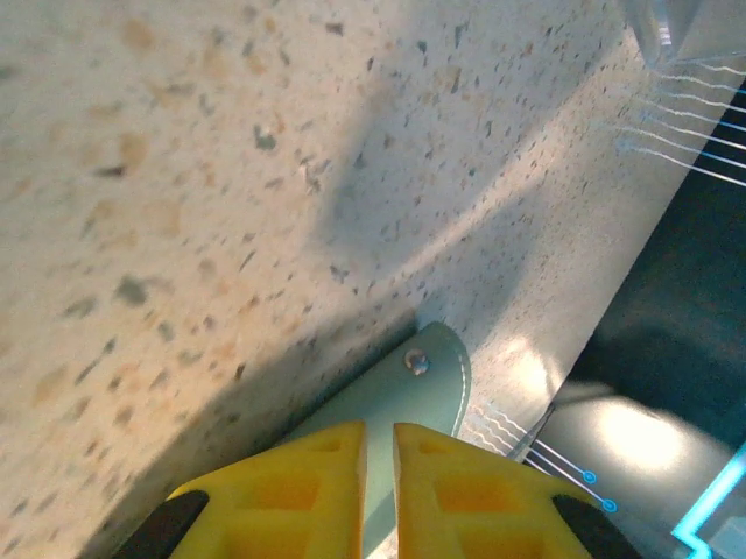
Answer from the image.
lateral offset of the card holder seen at <431, 384> from the gripper fingers (millimetres)? A rough figure will do. Positive means right. 14
What's the approach distance from the fingertips to the card holder seen at <431, 384> (millimetres)? A rough figure will do. 26
